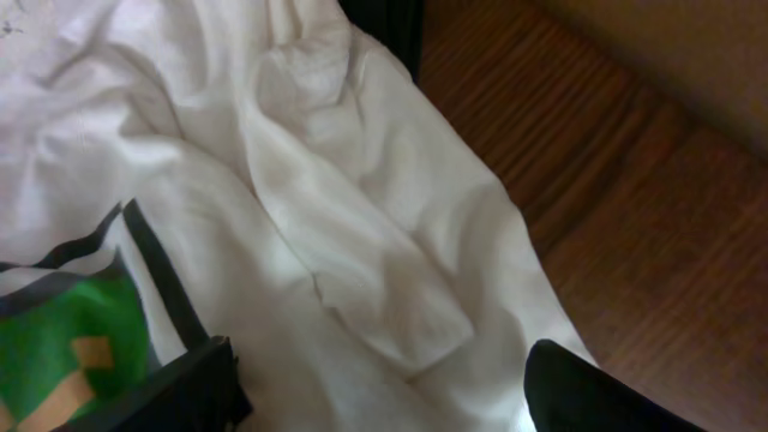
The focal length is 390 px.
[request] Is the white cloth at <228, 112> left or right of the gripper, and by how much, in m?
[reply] Looks like 0.049 meters to the left.
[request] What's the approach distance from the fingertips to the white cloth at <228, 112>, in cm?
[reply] About 5.5 centimeters along the axis.
